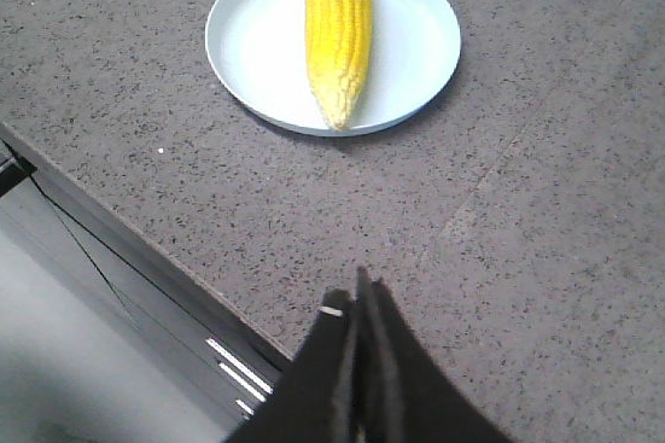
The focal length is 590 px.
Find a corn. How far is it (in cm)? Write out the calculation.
Pixel: (338, 16)
Endpoints: (305, 26), (372, 26)
Apparent span = 372 - 305 = 67 px
True span ≈ 4.5 cm
Distance from the camera = focal length × true span / apparent span = 590 × 4.5 / 67 = 39.6 cm
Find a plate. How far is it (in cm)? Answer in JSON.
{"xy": [407, 33], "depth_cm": 45.5}
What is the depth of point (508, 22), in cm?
47.3
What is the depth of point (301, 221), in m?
0.36
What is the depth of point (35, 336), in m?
1.08
